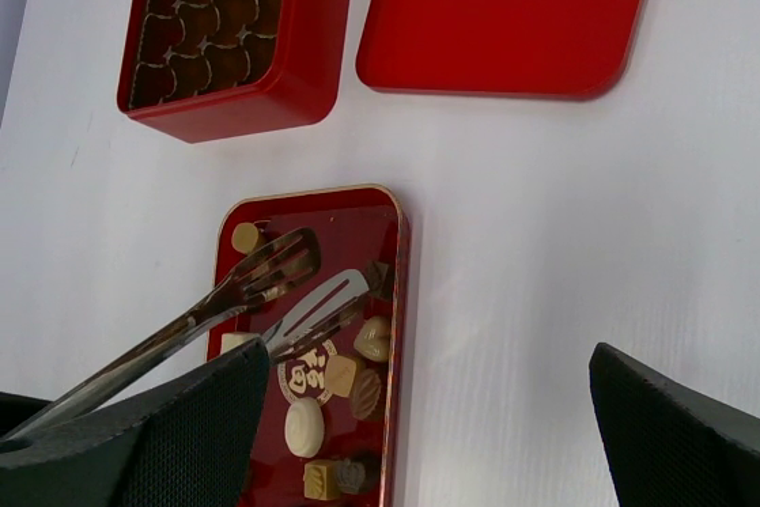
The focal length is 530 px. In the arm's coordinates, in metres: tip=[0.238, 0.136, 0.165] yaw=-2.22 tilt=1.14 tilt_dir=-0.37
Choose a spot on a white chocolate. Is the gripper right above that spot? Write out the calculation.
White chocolate: pixel (303, 426)
Where the gripper would land: (578, 372)
Offset right in the image ≈ -0.175 m
Offset up in the image ≈ -0.032 m
Image right, in the arm's axes = (cos(yaw), sin(yaw)) = (cos(-2.22), sin(-2.22)) = (-0.605, -0.797)
Image up, in the arm's axes = (-sin(yaw), cos(yaw)) = (0.797, -0.605)
Move = offset right × image right + offset up × image up = -0.175 × (-0.605, -0.797) + (-0.032) × (0.797, -0.605) = (0.080, 0.159) m
New position = tip + move = (0.238, 0.136) + (0.080, 0.159) = (0.318, 0.295) m
Length of the move = √(0.080² + 0.159²) = 0.178 m
Lined up (within 0.02 m)? 0.178 ≥ 0.02, so no
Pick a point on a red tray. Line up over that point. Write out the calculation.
Red tray: pixel (457, 29)
Where the gripper would land: (578, 372)
Offset right in the image ≈ -0.063 m
Offset up in the image ≈ 0.217 m
Image right, in the arm's axes = (cos(yaw), sin(yaw)) = (cos(-2.22), sin(-2.22)) = (-0.605, -0.797)
Image up, in the arm's axes = (-sin(yaw), cos(yaw)) = (0.797, -0.605)
Move = offset right × image right + offset up × image up = -0.063 × (-0.605, -0.797) + 0.217 × (0.797, -0.605) = (0.211, -0.081) m
New position = tip + move = (0.238, 0.136) + (0.211, -0.081) = (0.449, 0.055) m
Length of the move = √(0.211² + (-0.081)²) = 0.226 m
Lined up already (within 0.02 m)? 0.226 ≥ 0.02, so no
